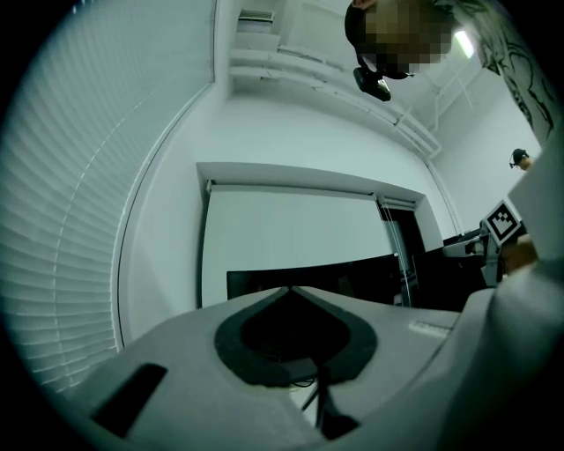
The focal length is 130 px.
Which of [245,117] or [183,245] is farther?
[245,117]

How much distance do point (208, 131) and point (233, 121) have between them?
0.781 feet

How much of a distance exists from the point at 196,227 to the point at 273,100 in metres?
1.415

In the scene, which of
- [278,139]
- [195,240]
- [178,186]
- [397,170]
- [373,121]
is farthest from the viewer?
[373,121]

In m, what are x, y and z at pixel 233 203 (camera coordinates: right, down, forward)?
(-0.294, -0.125, 0.733)

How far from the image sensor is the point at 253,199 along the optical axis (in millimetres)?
767

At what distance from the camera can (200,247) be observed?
71.2 cm

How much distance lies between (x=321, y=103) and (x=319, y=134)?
846 millimetres

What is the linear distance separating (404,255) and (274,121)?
6.487ft

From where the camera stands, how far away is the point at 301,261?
69.2cm

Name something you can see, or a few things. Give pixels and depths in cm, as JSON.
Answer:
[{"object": "dark monitor", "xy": [352, 271], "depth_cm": 37.3}]

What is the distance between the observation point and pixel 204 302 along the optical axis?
0.519m

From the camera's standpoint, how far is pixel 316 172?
0.778 metres

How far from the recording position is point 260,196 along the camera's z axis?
784mm

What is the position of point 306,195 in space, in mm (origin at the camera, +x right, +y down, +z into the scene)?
(145, -196, 861)

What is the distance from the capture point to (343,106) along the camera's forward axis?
129.8cm

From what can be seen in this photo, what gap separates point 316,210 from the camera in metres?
0.834

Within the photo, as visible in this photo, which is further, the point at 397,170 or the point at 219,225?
the point at 397,170
